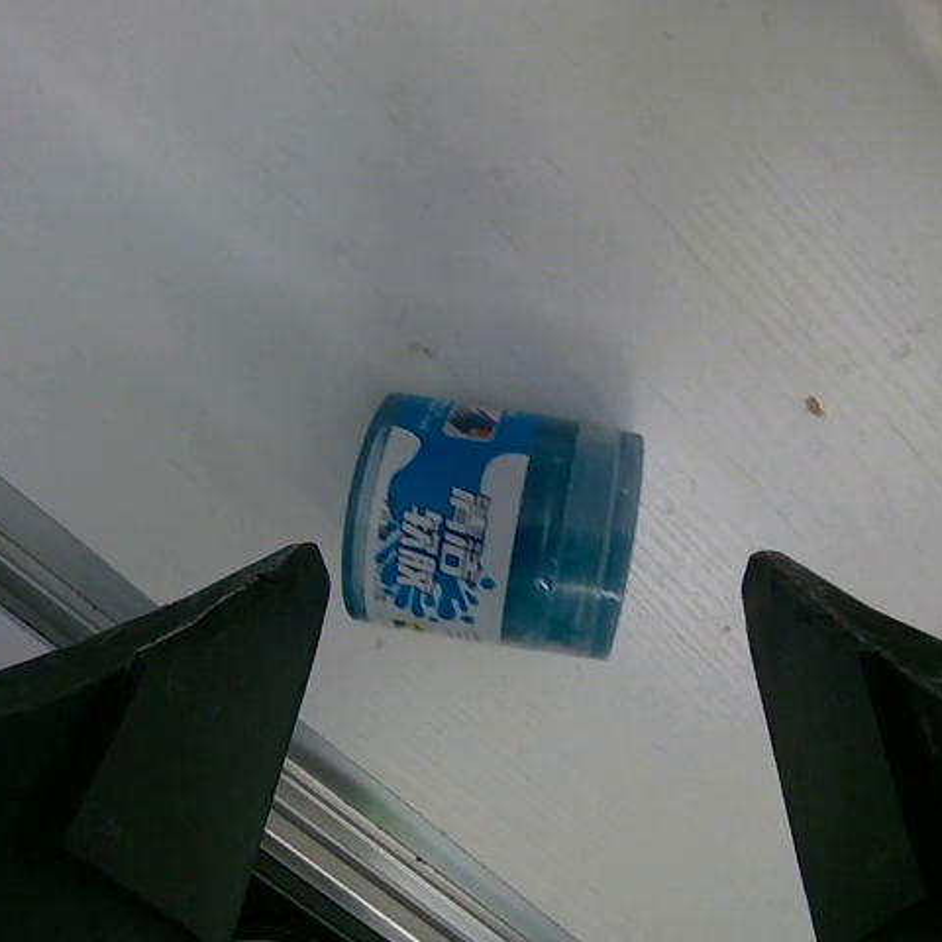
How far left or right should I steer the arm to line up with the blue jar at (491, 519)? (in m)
0.011 metres left
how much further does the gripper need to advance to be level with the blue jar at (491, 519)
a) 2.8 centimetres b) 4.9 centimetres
a
